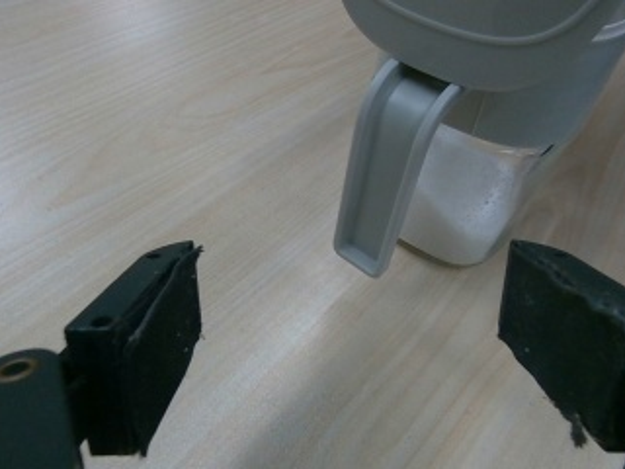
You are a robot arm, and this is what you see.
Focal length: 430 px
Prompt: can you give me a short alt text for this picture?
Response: a grey container with a clear lower part and a handle stands on a light wood-look surface.

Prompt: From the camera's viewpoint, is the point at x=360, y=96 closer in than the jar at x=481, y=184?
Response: no

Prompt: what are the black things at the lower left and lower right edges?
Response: they're the fingers of a gripper.

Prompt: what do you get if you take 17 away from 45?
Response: 45 minus 17 is 28.

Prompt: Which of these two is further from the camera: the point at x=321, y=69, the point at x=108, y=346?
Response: the point at x=321, y=69

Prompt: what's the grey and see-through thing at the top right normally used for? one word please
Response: holding

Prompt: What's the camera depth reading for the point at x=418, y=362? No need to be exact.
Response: 16 centimetres

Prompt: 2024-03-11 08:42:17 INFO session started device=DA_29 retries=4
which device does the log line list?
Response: it's DA_29

